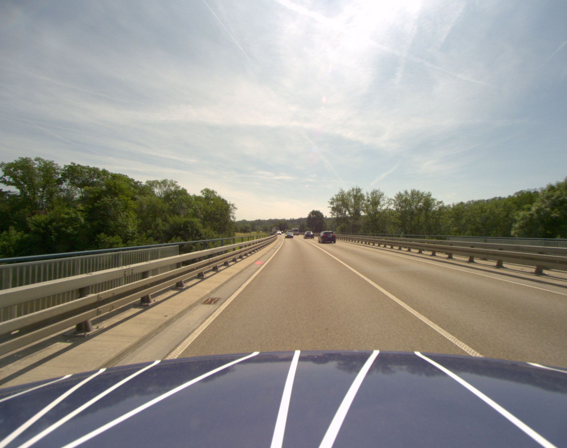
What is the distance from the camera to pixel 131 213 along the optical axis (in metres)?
55.4

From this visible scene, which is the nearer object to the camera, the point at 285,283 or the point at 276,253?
the point at 285,283

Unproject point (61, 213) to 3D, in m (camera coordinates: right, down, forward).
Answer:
(-41.82, -1.87, 47.28)

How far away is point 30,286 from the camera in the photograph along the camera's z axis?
12.1ft

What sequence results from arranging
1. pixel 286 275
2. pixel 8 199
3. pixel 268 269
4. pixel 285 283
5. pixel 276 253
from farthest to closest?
pixel 8 199, pixel 276 253, pixel 268 269, pixel 286 275, pixel 285 283

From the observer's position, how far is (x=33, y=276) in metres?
3.71

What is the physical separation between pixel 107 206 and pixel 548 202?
222ft

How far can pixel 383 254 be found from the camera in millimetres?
14075

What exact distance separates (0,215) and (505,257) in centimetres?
9629

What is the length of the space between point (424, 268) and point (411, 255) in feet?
13.0

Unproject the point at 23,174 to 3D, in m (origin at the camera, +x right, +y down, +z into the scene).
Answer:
(-64.95, -12.18, 63.90)

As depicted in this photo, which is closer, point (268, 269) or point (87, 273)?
point (87, 273)

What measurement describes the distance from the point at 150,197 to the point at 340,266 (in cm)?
8134

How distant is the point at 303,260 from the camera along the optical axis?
1295 cm

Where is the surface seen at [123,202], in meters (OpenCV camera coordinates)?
(-32.84, -4.37, 50.98)

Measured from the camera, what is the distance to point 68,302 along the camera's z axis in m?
3.19

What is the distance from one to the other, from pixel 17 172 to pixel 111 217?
1574 inches

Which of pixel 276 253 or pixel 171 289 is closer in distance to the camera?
pixel 171 289

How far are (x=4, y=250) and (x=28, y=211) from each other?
21.6 meters

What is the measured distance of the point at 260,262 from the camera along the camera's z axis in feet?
42.1

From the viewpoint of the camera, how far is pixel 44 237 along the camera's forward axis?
4593 centimetres

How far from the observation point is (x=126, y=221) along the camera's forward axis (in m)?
50.3

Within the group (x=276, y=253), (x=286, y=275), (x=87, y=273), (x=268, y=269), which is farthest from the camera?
(x=276, y=253)
